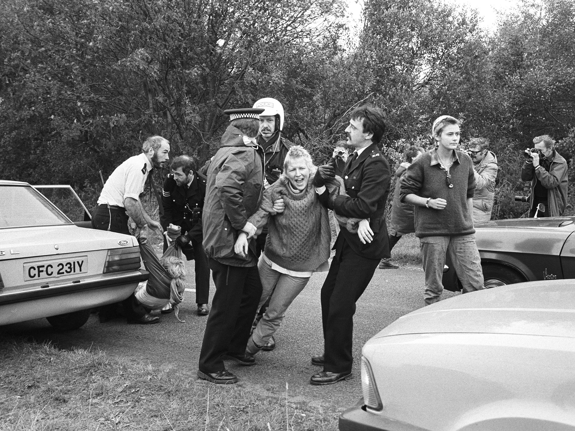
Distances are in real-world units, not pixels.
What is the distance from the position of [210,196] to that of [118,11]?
11.9 meters

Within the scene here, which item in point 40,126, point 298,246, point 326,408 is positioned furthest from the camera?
point 40,126

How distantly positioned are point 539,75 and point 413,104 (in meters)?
3.66

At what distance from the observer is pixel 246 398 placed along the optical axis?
3602mm

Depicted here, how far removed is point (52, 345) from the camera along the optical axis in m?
4.92

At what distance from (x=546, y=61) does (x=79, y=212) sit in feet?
47.9

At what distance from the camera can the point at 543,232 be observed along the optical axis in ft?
17.5

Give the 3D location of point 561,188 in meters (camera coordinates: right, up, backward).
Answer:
(3.83, 0.38, -7.88)

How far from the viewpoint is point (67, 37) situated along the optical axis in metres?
15.0

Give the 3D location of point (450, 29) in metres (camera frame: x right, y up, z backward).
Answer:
(5.36, 6.11, -18.55)

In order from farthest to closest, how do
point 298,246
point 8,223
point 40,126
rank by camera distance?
point 40,126
point 8,223
point 298,246

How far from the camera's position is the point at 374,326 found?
555cm

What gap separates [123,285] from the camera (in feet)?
17.0

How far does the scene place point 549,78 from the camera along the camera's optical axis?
16.2 m

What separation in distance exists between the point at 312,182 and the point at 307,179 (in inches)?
1.8

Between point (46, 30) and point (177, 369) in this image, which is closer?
point (177, 369)

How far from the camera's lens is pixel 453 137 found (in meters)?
4.78

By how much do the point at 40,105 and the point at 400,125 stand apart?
34.7 feet

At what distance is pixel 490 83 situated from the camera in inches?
719

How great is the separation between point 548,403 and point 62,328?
489 cm

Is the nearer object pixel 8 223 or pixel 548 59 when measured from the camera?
pixel 8 223

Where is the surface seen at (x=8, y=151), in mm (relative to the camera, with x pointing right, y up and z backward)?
(-9548, 2192, -19250)

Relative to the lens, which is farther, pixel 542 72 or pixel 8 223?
pixel 542 72
